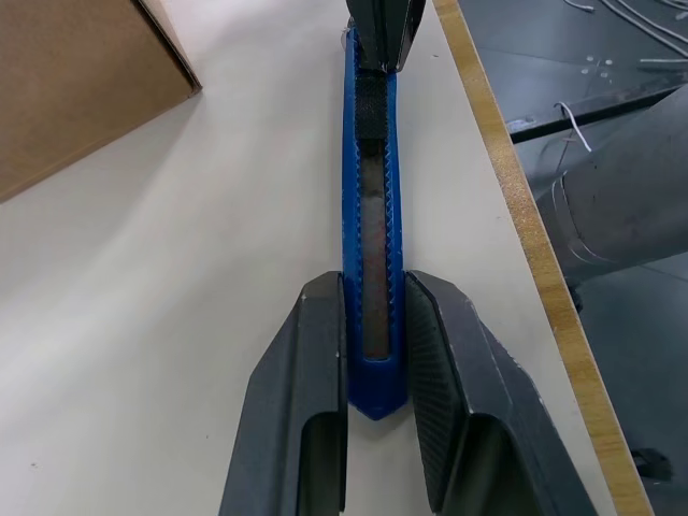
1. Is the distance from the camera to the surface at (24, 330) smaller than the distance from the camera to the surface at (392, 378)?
No.
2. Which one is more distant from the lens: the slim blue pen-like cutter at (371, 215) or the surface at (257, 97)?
The surface at (257, 97).
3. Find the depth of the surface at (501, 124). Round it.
~12 cm.
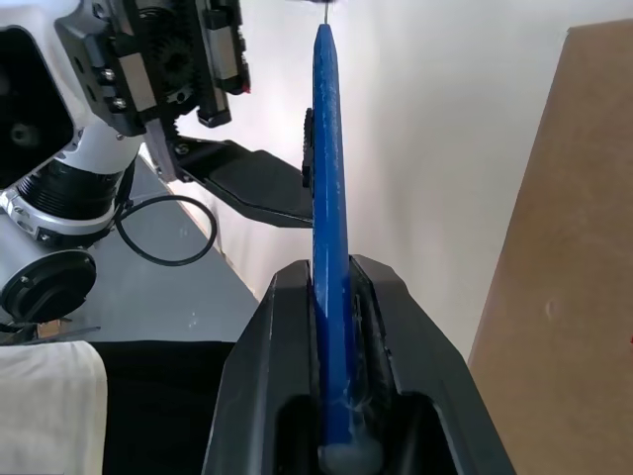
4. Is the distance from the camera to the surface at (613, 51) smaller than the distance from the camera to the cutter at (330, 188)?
No.
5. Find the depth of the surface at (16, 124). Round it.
~13 cm.
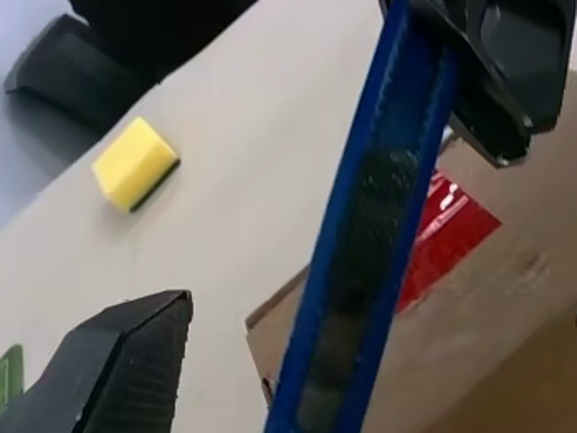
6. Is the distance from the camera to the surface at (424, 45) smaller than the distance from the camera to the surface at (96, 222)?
Yes.
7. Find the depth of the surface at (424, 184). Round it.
~10 cm.
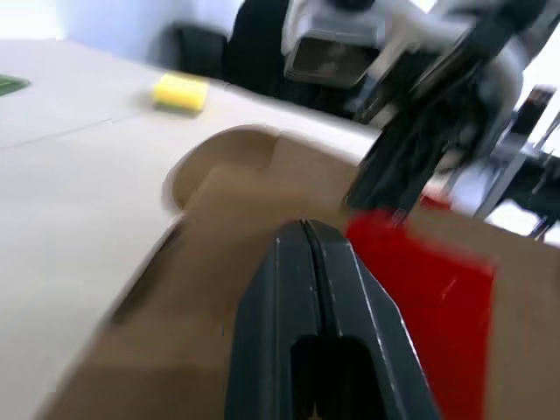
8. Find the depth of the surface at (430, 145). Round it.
~15 cm.
